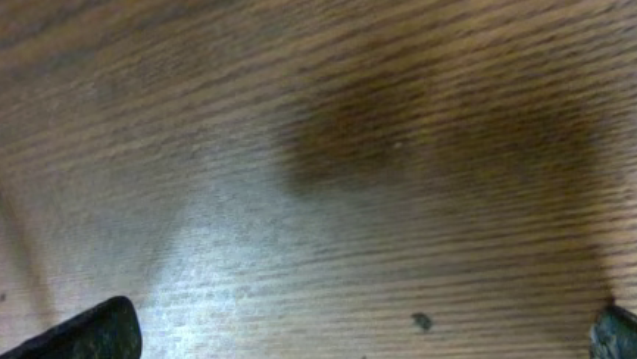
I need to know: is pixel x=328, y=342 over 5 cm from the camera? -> yes
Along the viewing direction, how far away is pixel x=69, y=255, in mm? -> Looks like 152 mm.
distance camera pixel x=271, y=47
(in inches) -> It's 3.9 in away.
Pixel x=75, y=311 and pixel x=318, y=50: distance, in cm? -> Just about 12.1 cm.
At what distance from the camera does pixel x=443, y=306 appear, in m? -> Roughly 0.107 m.
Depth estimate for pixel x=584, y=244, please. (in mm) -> Estimated at 88 mm.
